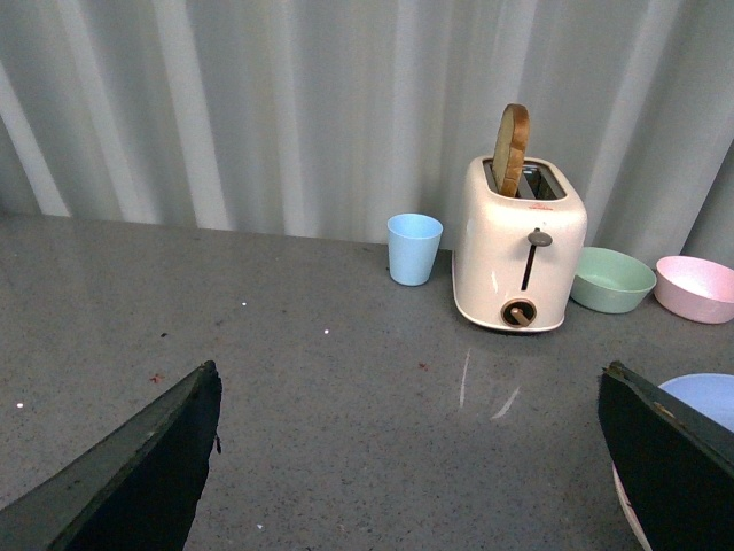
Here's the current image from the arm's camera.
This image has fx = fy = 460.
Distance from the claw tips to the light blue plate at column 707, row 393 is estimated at 0.42 meters.
